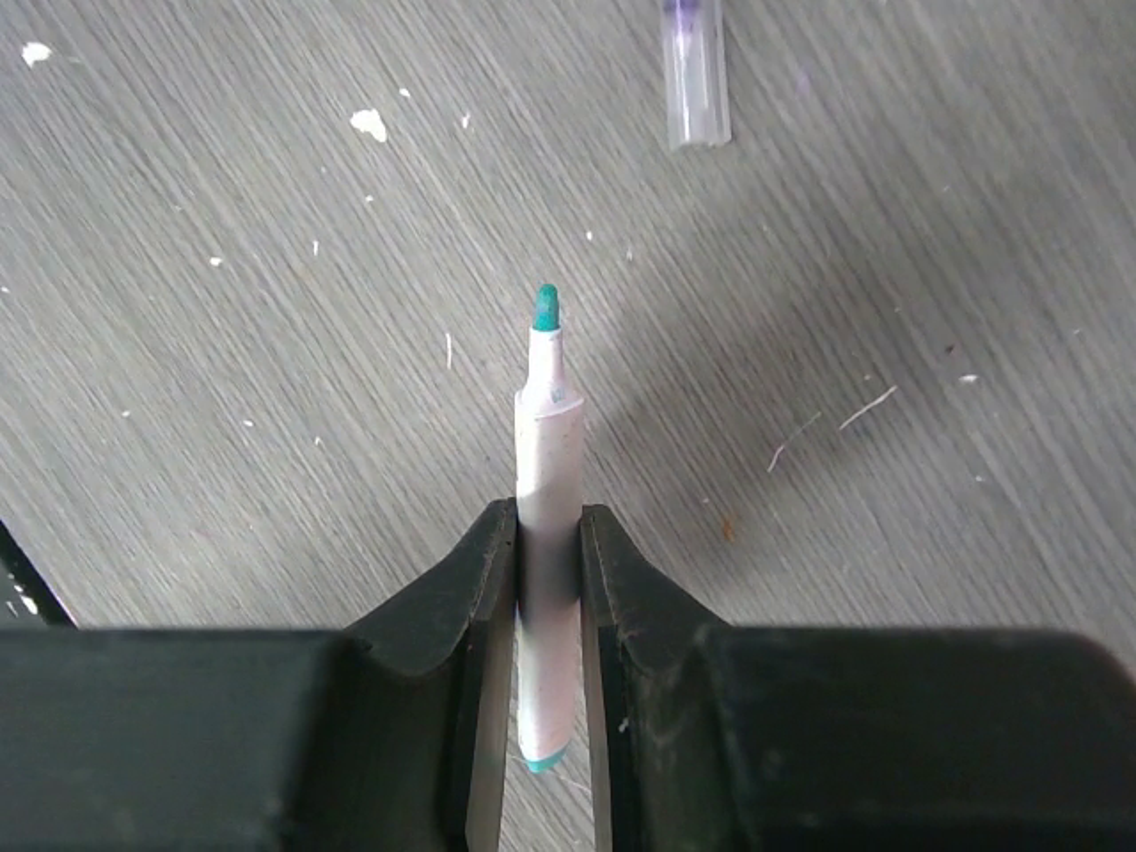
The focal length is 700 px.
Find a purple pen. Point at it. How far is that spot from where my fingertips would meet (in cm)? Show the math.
Where the fingertips would meet: pixel (548, 517), depth ≈ 14.9 cm
Purple pen: pixel (700, 98), depth ≈ 16.6 cm
Forward = object depth − fingertip depth = 16.6 − 14.9 = 1.7 cm
Right of the fingertips ≈ 3.6 cm
Down from the fingertips ≈ -9.8 cm
Total distance = √(forward² + right² + down²) = √(1.7² + 3.6² + (-9.8)²) = 10.6 cm
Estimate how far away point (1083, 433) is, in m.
0.173
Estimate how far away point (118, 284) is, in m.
0.215
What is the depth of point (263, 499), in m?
0.222
